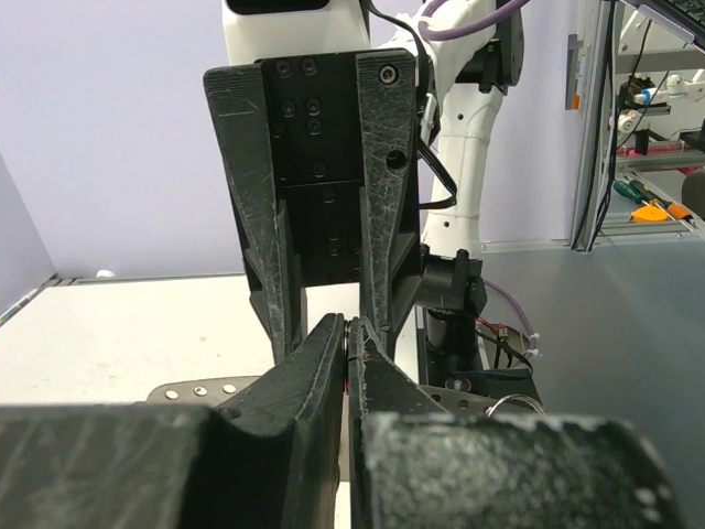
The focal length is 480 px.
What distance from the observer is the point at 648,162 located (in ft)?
3.936

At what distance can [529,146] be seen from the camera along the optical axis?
792 millimetres

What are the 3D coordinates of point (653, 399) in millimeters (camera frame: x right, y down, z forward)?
(342, 153, 525)

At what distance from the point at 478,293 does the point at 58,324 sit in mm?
692

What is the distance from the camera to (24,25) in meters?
0.779

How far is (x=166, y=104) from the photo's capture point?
0.816m

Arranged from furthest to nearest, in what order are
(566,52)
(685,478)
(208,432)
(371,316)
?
1. (566,52)
2. (685,478)
3. (371,316)
4. (208,432)

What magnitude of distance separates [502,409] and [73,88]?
0.845 meters

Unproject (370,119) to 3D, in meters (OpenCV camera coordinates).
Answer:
(0.007, -0.054, 0.179)

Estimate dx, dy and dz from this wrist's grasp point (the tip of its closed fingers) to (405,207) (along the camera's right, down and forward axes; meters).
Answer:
(0.022, -0.041, 0.037)

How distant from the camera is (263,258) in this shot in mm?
171

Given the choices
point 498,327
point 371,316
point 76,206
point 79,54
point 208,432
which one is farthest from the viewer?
point 76,206

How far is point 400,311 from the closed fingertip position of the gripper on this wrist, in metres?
0.040

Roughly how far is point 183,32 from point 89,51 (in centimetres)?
16.6

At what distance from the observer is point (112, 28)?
0.767m

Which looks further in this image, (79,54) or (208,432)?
(79,54)

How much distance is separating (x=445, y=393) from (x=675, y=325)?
341 mm

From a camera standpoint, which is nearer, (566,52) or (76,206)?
(566,52)

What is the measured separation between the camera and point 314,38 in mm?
187

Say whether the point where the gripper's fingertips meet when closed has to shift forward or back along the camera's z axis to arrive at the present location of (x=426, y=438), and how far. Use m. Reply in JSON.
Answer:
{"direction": "back", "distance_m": 0.117}

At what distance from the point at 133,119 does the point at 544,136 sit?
2.300 feet

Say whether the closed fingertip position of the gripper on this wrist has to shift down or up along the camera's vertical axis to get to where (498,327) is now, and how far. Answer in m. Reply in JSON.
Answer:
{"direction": "down", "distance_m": 0.070}

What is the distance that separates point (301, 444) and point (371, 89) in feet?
0.481

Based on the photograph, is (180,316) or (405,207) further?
(180,316)

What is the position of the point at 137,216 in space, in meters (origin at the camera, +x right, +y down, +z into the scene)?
(-0.414, -0.092, 0.926)

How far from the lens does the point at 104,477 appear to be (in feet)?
0.102

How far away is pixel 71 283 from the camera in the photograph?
96.1 centimetres
